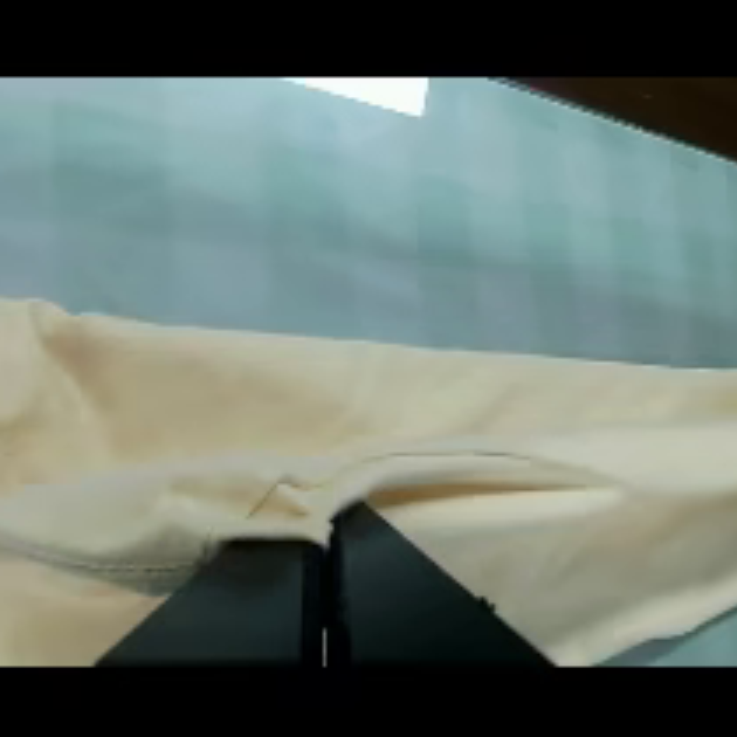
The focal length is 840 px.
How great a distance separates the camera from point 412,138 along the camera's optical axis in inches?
14.60

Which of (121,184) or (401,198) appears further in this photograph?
(401,198)

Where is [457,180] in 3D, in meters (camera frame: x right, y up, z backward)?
(0.040, 0.085, -0.386)

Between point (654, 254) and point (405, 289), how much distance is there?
204 mm

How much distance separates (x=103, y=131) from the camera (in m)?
0.274

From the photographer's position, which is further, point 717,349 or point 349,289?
point 717,349

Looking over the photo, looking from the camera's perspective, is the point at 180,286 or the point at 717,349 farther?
the point at 717,349

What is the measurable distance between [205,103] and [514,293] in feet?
0.562

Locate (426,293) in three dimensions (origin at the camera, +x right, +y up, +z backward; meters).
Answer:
(0.025, 0.032, -0.361)

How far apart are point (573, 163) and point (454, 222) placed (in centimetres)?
10.8

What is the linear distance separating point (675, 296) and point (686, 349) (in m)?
0.031

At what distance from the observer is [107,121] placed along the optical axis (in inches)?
10.83

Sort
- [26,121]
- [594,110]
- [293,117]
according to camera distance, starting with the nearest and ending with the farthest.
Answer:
[26,121]
[293,117]
[594,110]

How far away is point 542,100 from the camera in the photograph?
1.443 ft

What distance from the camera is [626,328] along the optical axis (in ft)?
1.504

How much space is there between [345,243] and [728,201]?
0.336 meters

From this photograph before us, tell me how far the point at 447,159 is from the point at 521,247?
5.8 centimetres

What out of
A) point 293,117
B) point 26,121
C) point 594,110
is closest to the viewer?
point 26,121

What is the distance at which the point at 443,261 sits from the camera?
372mm

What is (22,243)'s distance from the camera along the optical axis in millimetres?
250

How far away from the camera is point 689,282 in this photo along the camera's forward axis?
1.675 ft

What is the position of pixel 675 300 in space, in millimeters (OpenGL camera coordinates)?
(178, 40, -497)

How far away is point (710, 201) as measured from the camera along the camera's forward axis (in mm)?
544
